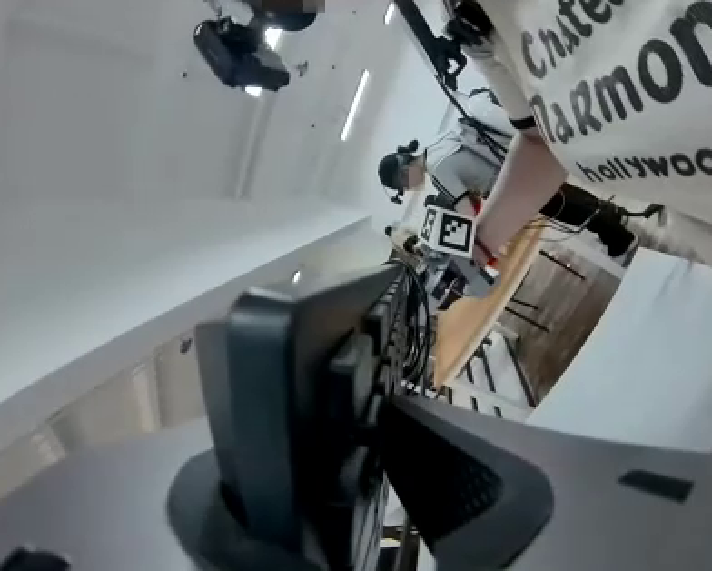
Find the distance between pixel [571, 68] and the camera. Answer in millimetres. The depth is 164 mm.
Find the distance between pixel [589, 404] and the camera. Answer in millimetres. The depth is 416 mm.
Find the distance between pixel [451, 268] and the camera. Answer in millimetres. The depth is 407 mm.
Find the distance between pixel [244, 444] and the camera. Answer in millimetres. The depth is 58 mm.
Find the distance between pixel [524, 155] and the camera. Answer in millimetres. The depth is 356 mm.
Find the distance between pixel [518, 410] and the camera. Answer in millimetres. The depth is 1274 mm.
